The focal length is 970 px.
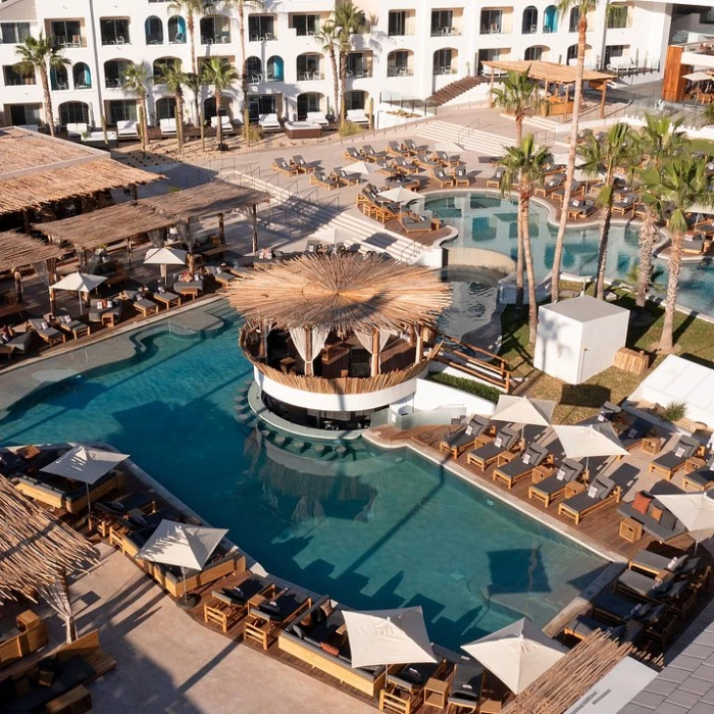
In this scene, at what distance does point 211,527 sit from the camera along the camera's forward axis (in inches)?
891

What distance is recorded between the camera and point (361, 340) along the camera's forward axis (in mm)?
27844

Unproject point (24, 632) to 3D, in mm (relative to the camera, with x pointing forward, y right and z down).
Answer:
(19109, -6533, 5429)

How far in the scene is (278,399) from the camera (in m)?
28.0

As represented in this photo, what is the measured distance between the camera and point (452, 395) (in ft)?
92.1

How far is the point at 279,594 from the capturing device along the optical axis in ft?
67.8

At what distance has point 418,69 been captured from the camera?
6250 cm

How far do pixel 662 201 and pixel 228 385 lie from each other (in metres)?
14.4

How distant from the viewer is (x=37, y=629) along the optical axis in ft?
63.5

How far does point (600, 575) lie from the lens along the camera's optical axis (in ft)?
71.2

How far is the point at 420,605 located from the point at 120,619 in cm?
639

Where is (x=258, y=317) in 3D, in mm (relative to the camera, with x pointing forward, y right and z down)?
(27141, -2751, -1097)

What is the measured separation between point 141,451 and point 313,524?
19.1 ft

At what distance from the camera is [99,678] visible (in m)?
18.8

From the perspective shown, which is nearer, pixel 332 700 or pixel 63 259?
pixel 332 700

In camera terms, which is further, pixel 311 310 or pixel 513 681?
pixel 311 310

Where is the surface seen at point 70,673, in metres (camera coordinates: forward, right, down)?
(18.30, -5.39, 5.97)

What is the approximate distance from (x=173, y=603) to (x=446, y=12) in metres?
50.7

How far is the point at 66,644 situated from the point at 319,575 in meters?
5.81

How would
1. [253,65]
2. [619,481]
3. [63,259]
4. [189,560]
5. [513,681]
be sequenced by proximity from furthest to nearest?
[253,65] → [63,259] → [619,481] → [189,560] → [513,681]

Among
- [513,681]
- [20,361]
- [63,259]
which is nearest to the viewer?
[513,681]

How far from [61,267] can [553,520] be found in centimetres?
2430
